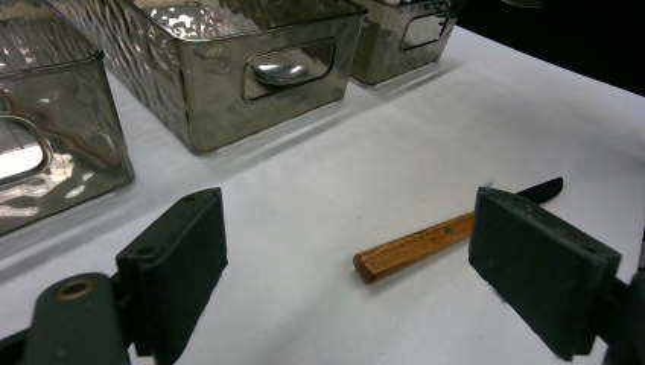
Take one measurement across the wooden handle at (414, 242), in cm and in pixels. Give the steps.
Actual size ≈ 1.4 cm
Edge pixels: (411, 234), (420, 259)
Size in the image = √((420 - 411)² + (259 - 234)²) = 27 px
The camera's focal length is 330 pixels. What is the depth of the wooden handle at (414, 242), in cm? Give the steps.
Distance from the camera = focal length × actual size / size in the image = 330 × 1.4 / 27 = 17.1 cm
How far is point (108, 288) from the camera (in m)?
0.061
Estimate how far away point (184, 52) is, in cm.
16.9
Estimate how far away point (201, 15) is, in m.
0.385
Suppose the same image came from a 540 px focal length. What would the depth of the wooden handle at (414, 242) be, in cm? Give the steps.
Distance from the camera = focal length × actual size / size in the image = 540 × 1.4 / 27 = 28.0 cm
